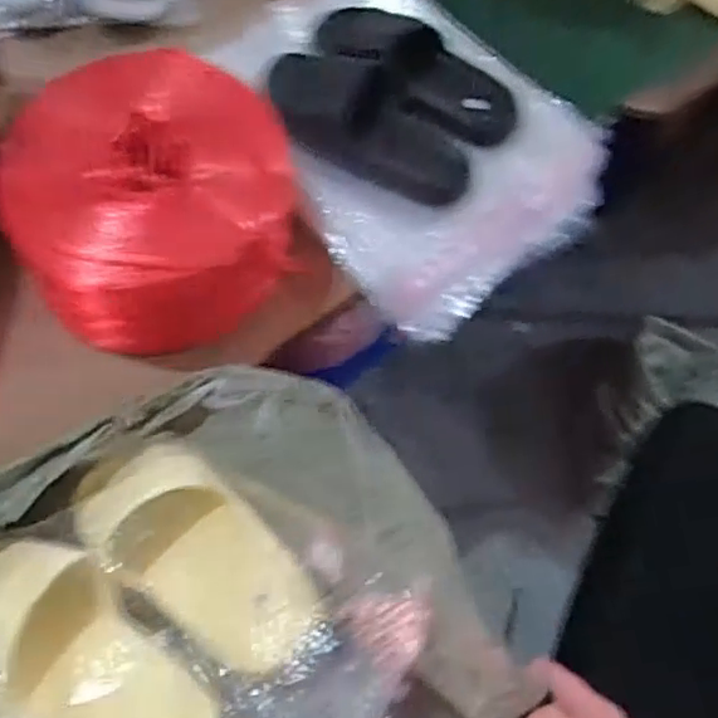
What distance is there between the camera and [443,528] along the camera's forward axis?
19.11 inches

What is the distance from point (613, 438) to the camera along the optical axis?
147.3 cm

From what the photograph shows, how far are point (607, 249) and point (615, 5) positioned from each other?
647mm

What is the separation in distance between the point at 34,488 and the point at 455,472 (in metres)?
0.960

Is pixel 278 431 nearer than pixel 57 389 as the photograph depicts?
Yes

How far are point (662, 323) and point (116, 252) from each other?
1.269 meters

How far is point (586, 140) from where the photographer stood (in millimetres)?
867

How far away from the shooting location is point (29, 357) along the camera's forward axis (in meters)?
0.753

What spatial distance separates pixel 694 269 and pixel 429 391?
2.467 feet

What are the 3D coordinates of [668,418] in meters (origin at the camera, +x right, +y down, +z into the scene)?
(0.452, 0.086, 1.089)

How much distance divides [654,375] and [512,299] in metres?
0.401

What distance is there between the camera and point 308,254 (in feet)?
2.585

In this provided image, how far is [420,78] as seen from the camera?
0.883m

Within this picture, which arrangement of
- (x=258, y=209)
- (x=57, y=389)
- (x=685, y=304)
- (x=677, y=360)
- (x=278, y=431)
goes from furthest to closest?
(x=685, y=304)
(x=677, y=360)
(x=57, y=389)
(x=258, y=209)
(x=278, y=431)

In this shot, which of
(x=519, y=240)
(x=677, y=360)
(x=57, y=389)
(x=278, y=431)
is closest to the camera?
(x=278, y=431)

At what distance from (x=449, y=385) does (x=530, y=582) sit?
389 millimetres

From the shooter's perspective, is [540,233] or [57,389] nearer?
[57,389]

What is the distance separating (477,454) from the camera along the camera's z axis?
55.87 inches

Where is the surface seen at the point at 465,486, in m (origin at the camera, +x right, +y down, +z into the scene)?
(0.203, 0.241, 1.409)

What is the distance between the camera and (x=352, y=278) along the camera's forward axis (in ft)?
2.554

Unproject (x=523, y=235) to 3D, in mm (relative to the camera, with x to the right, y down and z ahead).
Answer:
(195, -146, 880)

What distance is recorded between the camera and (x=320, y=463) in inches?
21.54

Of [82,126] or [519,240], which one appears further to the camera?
[519,240]
